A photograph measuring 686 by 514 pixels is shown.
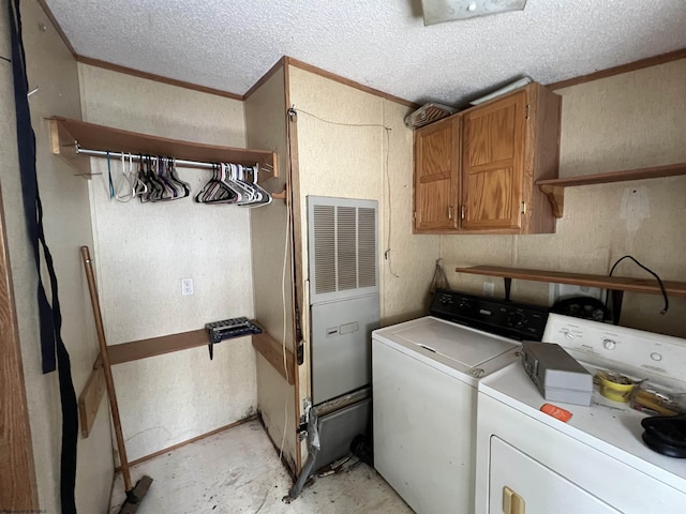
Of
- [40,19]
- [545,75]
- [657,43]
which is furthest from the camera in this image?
[545,75]

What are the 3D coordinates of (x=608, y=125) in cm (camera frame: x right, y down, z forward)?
(143, -71, 153)

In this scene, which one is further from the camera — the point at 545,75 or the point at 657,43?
the point at 545,75

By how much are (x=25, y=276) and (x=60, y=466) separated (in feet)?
2.10

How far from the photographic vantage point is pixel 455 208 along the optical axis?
1.82m

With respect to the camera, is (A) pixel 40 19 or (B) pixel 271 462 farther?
(B) pixel 271 462

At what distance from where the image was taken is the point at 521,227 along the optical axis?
1.54 m

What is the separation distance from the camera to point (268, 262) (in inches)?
74.8

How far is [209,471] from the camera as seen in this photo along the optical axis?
5.97 ft

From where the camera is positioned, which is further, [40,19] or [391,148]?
[391,148]

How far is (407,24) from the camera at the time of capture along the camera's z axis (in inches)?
47.3

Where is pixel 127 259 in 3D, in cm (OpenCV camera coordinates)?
(-134, 2, 177)

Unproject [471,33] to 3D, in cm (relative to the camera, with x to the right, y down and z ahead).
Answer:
(56, -99, 125)

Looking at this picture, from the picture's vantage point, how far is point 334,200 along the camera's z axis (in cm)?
170

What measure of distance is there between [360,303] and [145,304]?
1394 mm

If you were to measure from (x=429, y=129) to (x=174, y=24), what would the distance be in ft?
4.96

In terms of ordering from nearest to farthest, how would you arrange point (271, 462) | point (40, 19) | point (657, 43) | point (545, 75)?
point (40, 19) → point (657, 43) → point (545, 75) → point (271, 462)

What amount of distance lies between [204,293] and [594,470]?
213 centimetres

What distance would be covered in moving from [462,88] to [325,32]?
3.14 feet

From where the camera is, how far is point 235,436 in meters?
2.12

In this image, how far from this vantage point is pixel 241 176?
171cm

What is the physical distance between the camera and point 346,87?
172 centimetres

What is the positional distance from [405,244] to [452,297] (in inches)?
19.3
